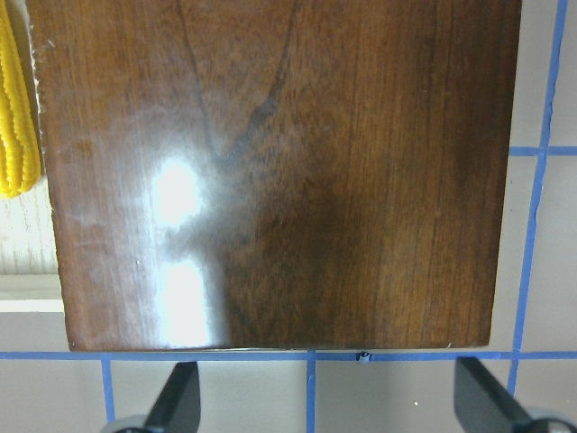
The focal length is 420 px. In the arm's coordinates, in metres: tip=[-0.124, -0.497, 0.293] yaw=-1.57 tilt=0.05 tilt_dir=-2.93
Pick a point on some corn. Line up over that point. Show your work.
Corn: at (19, 149)
Going straight down, the gripper lands at: (311, 290)
Error right in the picture ≈ -0.196 m
Error up in the picture ≈ 0.088 m
Picture right, in the arm's axes = (cos(yaw), sin(yaw)) = (cos(-1.57), sin(-1.57)) = (0.001, -1.000)
Picture up, in the arm's axes = (-sin(yaw), cos(yaw)) = (1.000, 0.001)
Move = error right × picture right + error up × picture up = -0.196 × (0.001, -1.000) + 0.088 × (1.000, 0.001) = (0.088, 0.196) m
New position = tip + move = (-0.124, -0.497) + (0.088, 0.196) = (-0.036, -0.301) m
Length of the move = √(0.088² + 0.196²) = 0.215 m
Lined up before moving (within 0.02 m)? 0.215 ≥ 0.02, so no
